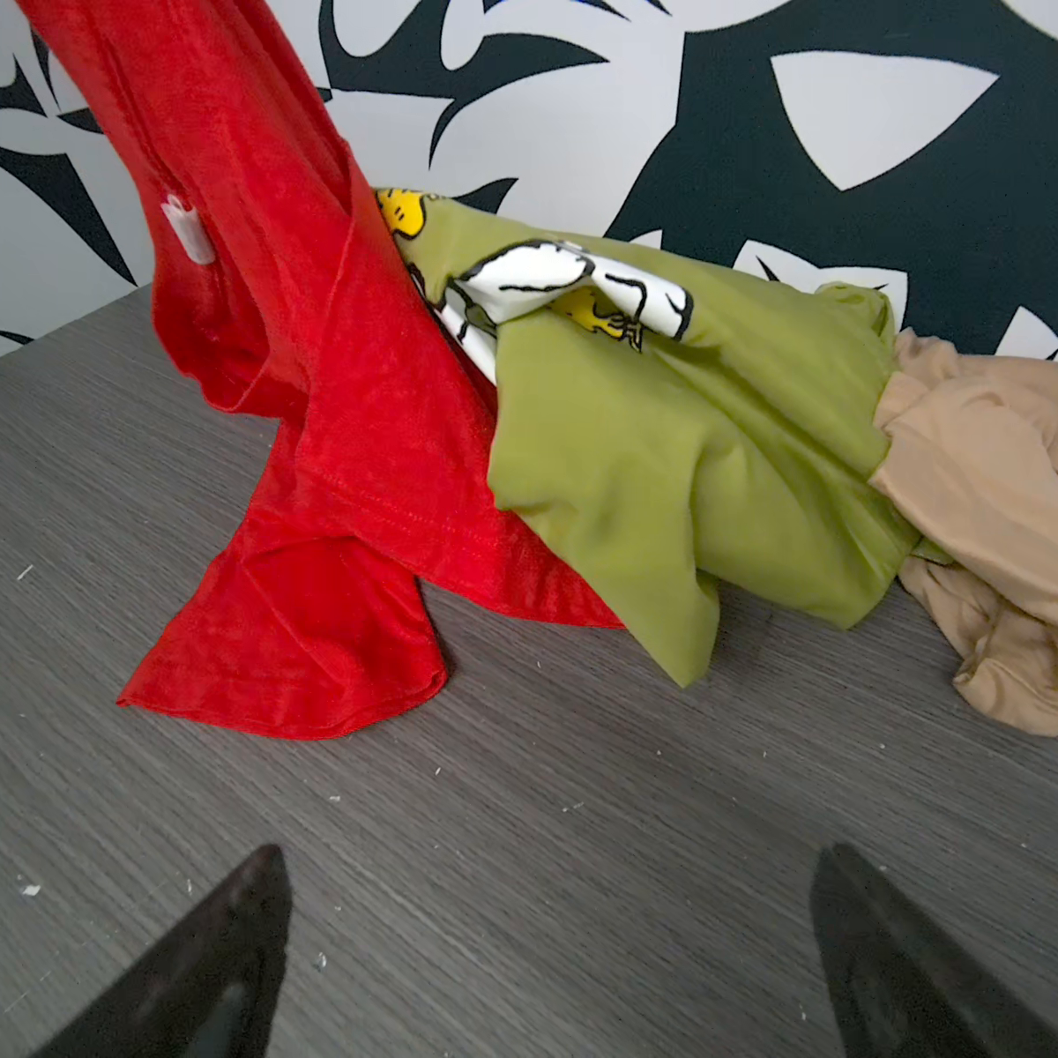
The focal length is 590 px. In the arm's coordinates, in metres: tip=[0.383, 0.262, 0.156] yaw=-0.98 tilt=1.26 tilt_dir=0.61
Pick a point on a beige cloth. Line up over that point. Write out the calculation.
Beige cloth: pixel (1031, 512)
Going straight down, the gripper lands at: (577, 1026)
Gap right in the image ≈ 0.200 m
Gap up in the image ≈ 0.151 m
Image right, in the arm's axes = (cos(yaw), sin(yaw)) = (cos(-0.98), sin(-0.98)) = (0.557, -0.830)
Image up, in the arm's axes = (-sin(yaw), cos(yaw)) = (0.830, 0.557)
Move = gap right × image right + gap up × image up = 0.200 × (0.557, -0.830) + 0.151 × (0.830, 0.557) = (0.237, -0.082) m
New position = tip + move = (0.383, 0.262) + (0.237, -0.082) = (0.620, 0.180) m
Length of the move = √(0.237² + (-0.082)²) = 0.251 m
Lined up before moving (within 0.02 m)? 0.251 ≥ 0.02, so no
